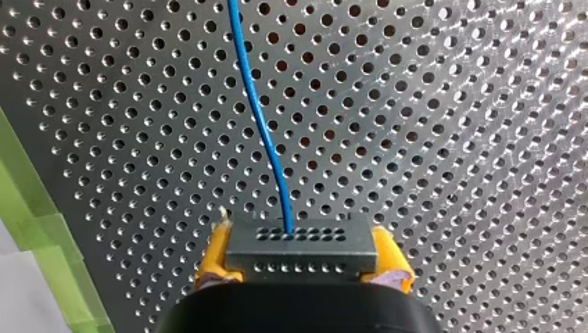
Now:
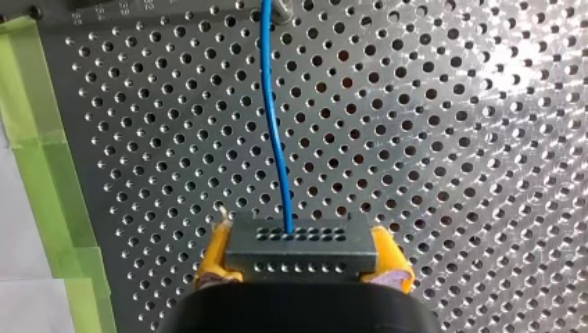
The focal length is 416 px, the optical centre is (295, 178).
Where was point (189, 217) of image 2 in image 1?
[148, 170]
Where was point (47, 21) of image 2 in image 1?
out of view
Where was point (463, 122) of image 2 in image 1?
[421, 30]
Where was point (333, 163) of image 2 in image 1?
[290, 93]
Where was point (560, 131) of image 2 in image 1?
[522, 27]
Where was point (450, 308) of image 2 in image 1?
[424, 225]
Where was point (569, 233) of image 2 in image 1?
[537, 134]
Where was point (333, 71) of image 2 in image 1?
out of view
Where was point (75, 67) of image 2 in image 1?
out of view
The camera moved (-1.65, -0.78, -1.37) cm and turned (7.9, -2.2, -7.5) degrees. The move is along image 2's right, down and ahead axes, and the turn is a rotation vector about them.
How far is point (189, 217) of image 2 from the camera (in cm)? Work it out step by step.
In image 1: (148, 170)
Lens distortion: small
Corrected for the turn = (148, 170) rotated by (-7.9, 2.2, 7.5) degrees = (164, 209)
Disparity in x = 164 - 189 = -25 px
Pixels from centre = 164 - 295 = -131 px
Depth = (focal length * move right - pixels from centre * move ahead) / disparity = (416 * (-1.65) - (-131) * (-1.37)) / (-25) = (-686.4 - 179.47) / (-25) = -865.87 / (-25) = 34.6 cm
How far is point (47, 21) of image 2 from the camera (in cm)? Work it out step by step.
In image 1: out of view, so can't triangulate
Estimated depth ~ 32.9 cm
